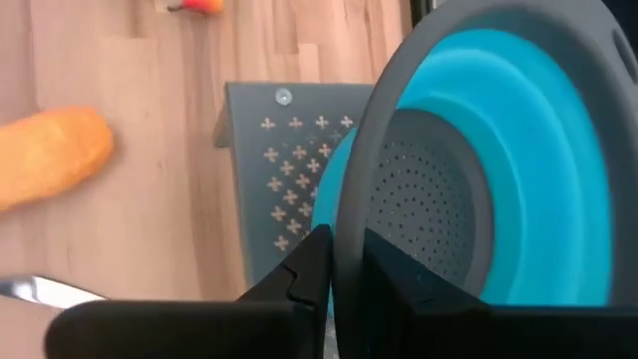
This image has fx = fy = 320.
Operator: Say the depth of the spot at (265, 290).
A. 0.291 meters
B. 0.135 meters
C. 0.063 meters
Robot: C
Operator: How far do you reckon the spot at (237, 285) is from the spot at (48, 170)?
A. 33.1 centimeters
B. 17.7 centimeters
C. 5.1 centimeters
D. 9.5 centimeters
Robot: B
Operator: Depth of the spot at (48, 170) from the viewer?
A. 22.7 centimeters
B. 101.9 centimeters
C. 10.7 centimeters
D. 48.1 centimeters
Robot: A
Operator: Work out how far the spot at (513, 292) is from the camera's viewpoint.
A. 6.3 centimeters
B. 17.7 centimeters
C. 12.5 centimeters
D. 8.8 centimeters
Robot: B
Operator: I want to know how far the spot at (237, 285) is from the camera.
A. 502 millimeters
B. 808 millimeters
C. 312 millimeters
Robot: C
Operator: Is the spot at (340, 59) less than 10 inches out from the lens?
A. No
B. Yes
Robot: A
